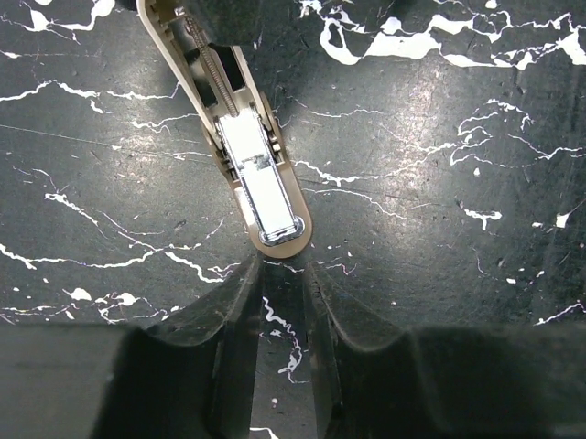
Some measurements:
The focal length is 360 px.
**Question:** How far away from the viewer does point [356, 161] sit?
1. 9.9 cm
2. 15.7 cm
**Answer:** 2

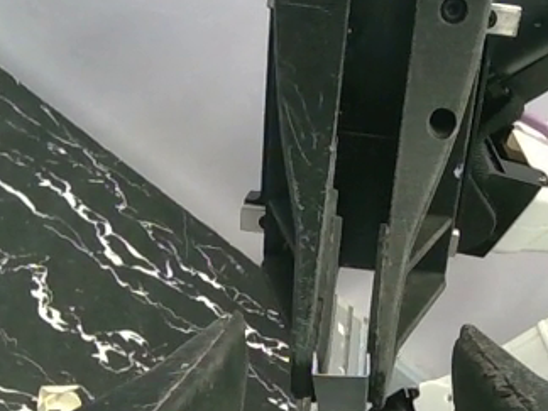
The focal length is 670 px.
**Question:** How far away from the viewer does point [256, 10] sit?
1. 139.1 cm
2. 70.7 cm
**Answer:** 2

